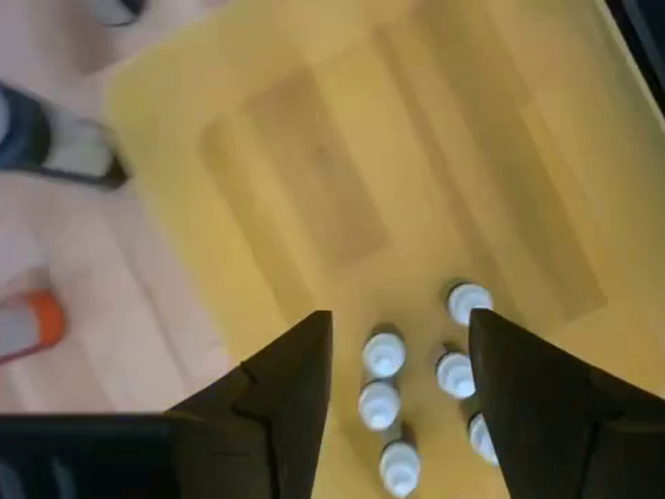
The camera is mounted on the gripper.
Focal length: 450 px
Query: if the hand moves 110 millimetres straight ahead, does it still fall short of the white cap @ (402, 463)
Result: Nope
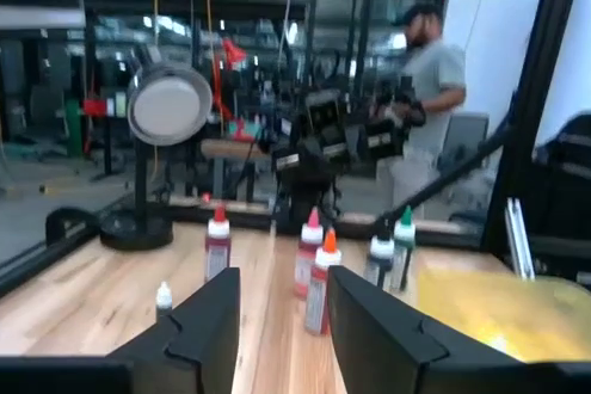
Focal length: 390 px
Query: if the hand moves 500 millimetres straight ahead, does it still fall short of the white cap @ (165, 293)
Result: Nope
